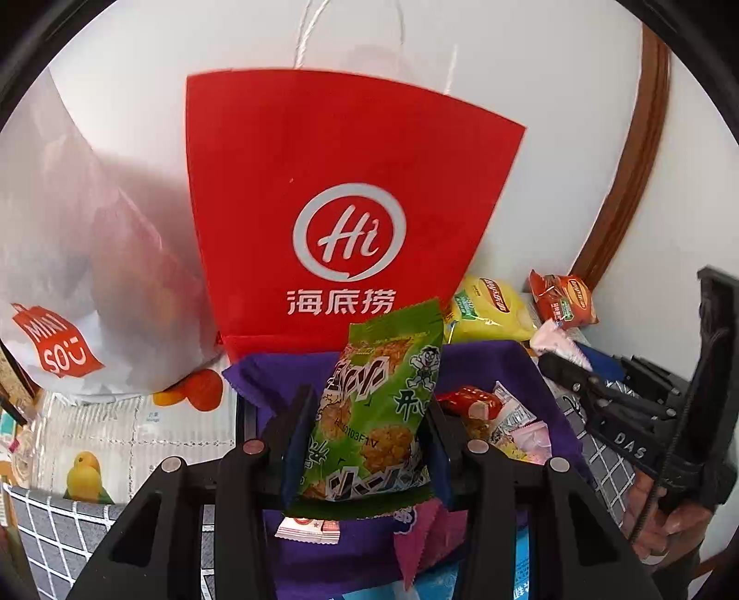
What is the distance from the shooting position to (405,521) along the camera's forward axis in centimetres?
15.4

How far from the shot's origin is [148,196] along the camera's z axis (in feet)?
0.731

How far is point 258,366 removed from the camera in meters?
0.249

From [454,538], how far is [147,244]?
0.318 meters

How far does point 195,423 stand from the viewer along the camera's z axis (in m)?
0.225

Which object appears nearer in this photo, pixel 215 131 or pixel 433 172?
pixel 215 131

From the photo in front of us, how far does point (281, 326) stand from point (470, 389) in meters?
0.194

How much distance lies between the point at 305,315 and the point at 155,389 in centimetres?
17.9

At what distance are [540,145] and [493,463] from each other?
449mm

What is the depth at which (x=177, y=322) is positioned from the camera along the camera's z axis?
217 mm

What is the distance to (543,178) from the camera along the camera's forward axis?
0.350 m

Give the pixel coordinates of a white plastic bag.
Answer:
(69, 286)

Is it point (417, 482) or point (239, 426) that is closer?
point (417, 482)

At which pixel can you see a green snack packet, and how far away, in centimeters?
(379,416), 8.4 centimeters

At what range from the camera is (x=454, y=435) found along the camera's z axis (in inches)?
3.17

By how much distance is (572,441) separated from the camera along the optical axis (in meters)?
0.229

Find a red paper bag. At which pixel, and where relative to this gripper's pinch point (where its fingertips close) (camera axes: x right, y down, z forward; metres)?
(342,208), offset (-0.015, -0.112, 0.054)

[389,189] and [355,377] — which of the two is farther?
[389,189]

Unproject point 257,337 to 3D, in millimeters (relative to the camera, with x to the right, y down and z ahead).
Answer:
(-101, 16, 255)

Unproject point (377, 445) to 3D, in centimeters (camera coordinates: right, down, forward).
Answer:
(0.4, 3.8, 8.1)
